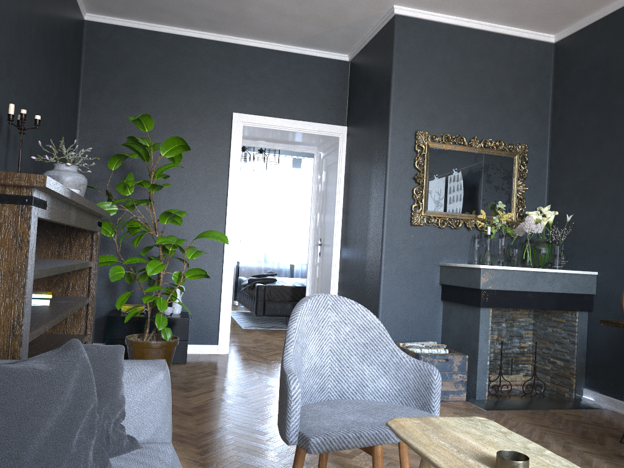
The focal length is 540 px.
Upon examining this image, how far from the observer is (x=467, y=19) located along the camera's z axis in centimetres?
448

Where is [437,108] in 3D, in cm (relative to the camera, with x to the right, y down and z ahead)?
(103, -110, 444)

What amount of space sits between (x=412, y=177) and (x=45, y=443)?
3.68 metres

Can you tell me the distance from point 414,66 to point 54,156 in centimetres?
280

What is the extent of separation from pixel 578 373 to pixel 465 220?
1.44 meters

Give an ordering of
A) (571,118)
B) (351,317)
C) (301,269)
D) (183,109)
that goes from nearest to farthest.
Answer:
(351,317), (571,118), (183,109), (301,269)

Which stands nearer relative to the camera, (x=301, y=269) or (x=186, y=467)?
(x=186, y=467)

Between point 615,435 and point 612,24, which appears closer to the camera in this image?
point 615,435

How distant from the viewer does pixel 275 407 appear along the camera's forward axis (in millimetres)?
3381

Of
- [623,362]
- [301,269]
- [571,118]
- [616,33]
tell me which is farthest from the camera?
[301,269]

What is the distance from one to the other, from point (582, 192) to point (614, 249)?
1.88 ft

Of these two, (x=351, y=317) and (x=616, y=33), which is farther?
(x=616, y=33)

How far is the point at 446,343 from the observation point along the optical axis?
4.32 m

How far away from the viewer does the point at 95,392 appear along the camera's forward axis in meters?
1.25

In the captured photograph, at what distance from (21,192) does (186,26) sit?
3.68 m

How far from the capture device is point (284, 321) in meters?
7.82

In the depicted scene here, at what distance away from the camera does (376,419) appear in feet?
6.09

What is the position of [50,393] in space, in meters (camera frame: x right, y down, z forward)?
(-0.54, 0.31, 1.12)

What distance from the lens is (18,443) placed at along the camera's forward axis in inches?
39.7

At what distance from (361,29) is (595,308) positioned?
9.92ft

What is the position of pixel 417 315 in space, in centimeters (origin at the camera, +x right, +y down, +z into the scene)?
(85, 59, 437)

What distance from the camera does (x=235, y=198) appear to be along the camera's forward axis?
510 centimetres

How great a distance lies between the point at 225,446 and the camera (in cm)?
266
